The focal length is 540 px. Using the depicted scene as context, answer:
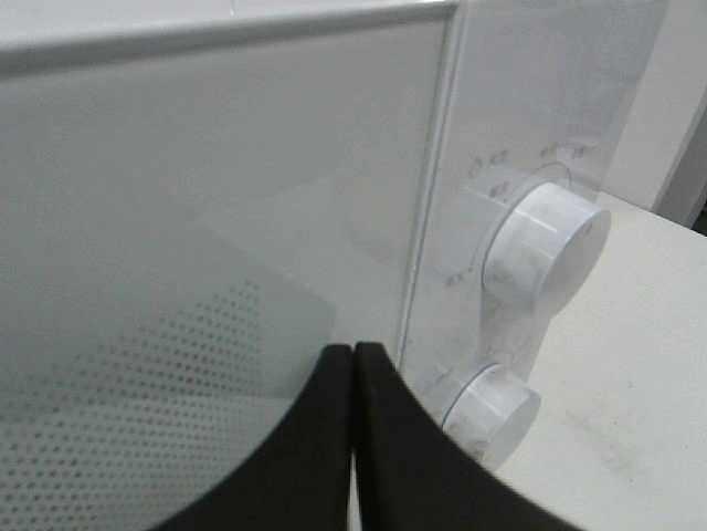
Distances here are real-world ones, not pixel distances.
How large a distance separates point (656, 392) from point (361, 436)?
0.352 m

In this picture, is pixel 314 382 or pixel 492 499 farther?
pixel 314 382

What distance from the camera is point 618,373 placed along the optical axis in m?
0.382

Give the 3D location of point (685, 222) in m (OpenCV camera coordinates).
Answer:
(0.352, -0.019, 0.581)

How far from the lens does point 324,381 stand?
97 millimetres

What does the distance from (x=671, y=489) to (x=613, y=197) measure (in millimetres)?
368

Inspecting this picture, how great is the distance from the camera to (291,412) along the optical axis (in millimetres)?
88

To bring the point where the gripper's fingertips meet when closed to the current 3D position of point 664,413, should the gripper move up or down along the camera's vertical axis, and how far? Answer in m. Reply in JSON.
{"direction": "down", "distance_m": 0.079}

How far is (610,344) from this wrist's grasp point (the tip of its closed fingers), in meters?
0.346

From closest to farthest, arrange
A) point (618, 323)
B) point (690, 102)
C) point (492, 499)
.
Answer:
1. point (492, 499)
2. point (618, 323)
3. point (690, 102)

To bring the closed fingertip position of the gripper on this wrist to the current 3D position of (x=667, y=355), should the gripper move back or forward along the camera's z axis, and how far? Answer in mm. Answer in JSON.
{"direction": "forward", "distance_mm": 277}

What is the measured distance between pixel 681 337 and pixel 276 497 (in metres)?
0.436

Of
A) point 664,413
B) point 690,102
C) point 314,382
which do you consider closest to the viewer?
point 314,382

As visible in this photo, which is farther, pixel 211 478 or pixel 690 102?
pixel 690 102

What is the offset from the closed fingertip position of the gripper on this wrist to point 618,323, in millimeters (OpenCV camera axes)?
(207, 32, 305)

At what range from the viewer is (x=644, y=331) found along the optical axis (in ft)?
1.377

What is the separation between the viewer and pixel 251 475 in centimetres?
7.0

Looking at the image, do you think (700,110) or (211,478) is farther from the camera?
(700,110)

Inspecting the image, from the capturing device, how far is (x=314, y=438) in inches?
3.14

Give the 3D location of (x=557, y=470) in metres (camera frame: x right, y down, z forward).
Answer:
(0.119, 0.132, 0.318)

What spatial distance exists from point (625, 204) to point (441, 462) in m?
0.595

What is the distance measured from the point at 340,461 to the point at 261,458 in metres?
0.011

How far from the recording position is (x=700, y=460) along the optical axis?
1.068 feet

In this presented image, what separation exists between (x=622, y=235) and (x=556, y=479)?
0.989ft

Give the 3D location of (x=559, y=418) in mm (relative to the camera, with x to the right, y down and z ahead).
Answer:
(132, 112, 348)

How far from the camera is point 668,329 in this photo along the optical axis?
0.422 m

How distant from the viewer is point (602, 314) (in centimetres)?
43.4
